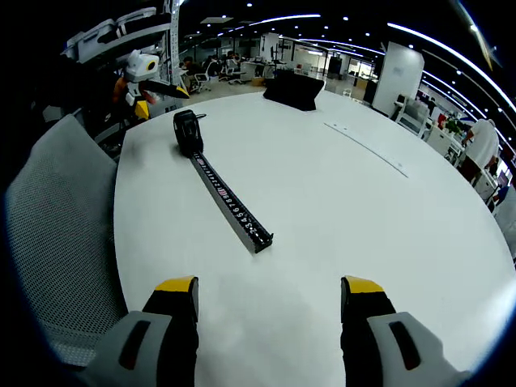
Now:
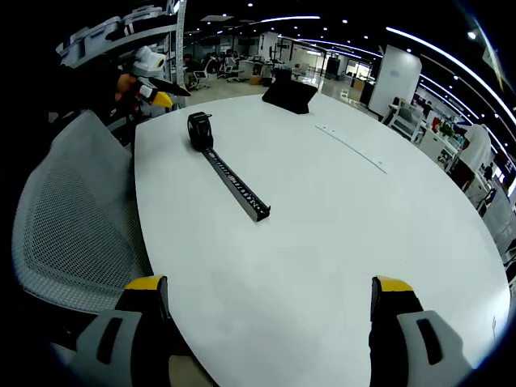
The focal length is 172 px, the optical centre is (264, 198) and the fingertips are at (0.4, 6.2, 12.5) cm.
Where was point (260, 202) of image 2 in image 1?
[259, 225]
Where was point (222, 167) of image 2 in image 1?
[211, 178]
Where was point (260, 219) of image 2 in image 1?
[259, 250]
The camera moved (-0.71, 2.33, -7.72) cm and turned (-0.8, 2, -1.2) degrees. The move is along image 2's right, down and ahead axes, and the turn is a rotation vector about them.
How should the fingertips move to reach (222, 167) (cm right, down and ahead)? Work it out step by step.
In image 1: (211, 178)
Lens distortion: small
With the camera's turn undone = (211, 178) rotated by (0.8, -2, 1.2) degrees = (205, 174)
Shift in x = 205 - 222 = -17 px
Pixels from centre = 205 - 264 = -59 px
Depth = (focal length * move right - pixels from centre * move ahead) / shift = (172 * (-0.71) - (-59) * (-7.72)) / (-17) = (-122.12 - 455.48) / (-17) = -577.6 / (-17) = 34.0 cm
Right of the camera: about -8.5 cm
Down from the camera: about -6.3 cm
Offset = (right, down, depth) - fingertips = (-8.5, -6.3, 34.0) - (0.4, 6.2, 12.5) = (-8.9, -12.5, 21.5) cm
Between the fingers? no
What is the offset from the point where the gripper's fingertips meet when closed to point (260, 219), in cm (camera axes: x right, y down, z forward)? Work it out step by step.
In image 1: (259, 250)
Lens distortion: small
With the camera's turn undone = (259, 250) rotated by (0.8, -2, 1.2) degrees = (252, 247)
Shift in y = 247 - 219 = 28 px
Pixels from centre = 247 - 198 = 49 px
Depth = (focal length * move down - pixels from centre * move ahead) / shift = (172 * 2.33 - 49 * (-7.72)) / 28 = (400.76 - (-378.28)) / 28 = 779.04 / 28 = 27.8 cm
Right of the camera = (x - centre x) * depth / focal length = (260 - 264) * 27.8 / 172 = -0.6 cm
Down from the camera = (y - centre y) * depth / focal length = (219 - 198) * 27.8 / 172 = 3.4 cm
Offset = (right, down, depth) - fingertips = (-0.6, 3.4, 27.8) - (0.4, 6.2, 12.5) = (-1.0, -2.8, 15.3) cm
Between the fingers? no
